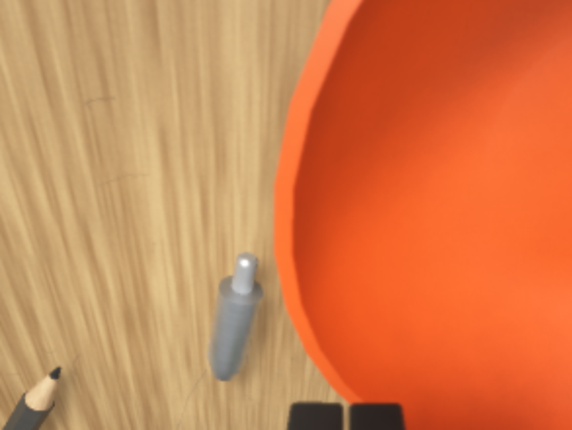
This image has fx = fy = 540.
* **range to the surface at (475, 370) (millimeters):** 139
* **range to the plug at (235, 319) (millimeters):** 144
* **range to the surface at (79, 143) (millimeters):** 134
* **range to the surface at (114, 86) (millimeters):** 127
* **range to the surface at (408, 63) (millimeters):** 107
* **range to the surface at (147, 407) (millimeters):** 183
